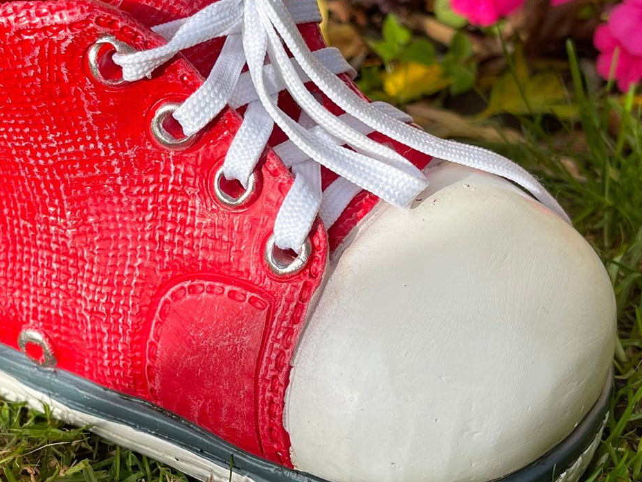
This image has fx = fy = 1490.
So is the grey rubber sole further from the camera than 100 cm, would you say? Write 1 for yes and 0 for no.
0
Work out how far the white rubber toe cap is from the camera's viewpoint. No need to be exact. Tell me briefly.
Estimated at 36 cm.
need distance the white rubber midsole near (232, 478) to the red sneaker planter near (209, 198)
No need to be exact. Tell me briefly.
Looks like 8 cm.
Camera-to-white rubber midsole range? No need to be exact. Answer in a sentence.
I'd estimate 40 cm.
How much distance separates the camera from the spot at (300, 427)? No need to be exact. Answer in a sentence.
It's roughly 37 cm from the lens.
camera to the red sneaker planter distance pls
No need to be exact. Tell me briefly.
Roughly 38 cm.
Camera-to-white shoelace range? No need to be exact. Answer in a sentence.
I'd estimate 38 cm.
